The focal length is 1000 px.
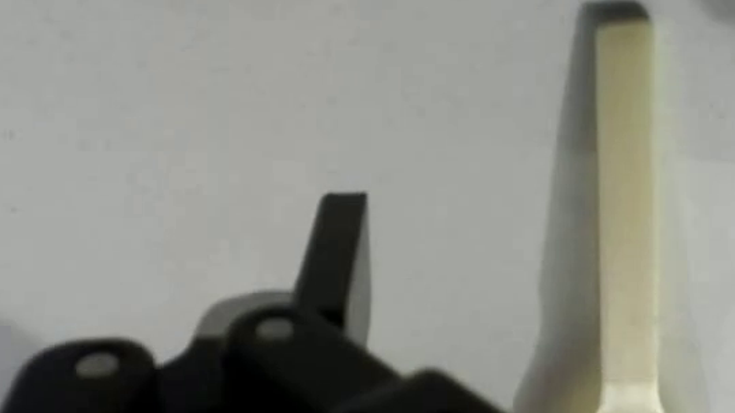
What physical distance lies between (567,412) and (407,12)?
110mm

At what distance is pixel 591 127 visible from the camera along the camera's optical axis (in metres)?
0.17

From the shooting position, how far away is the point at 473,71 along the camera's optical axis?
170 mm

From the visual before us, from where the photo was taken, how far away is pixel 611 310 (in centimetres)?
20.5

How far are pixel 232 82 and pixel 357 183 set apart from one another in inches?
1.23

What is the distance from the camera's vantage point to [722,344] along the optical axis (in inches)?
8.28

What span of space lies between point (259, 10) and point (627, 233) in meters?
0.08

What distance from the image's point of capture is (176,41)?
0.569 ft

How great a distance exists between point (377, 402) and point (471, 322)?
4.73 inches

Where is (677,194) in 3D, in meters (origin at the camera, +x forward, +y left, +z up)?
(0.184, -0.058, 0.002)

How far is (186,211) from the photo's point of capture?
20.2cm

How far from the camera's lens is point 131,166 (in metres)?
0.20

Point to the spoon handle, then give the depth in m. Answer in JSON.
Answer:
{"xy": [625, 194], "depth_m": 0.183}

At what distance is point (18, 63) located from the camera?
0.595 ft

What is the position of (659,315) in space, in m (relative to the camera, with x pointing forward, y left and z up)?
(0.206, -0.060, -0.023)

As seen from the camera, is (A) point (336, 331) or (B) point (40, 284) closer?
(A) point (336, 331)

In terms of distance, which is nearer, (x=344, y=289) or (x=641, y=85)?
(x=344, y=289)

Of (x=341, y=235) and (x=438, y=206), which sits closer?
(x=341, y=235)
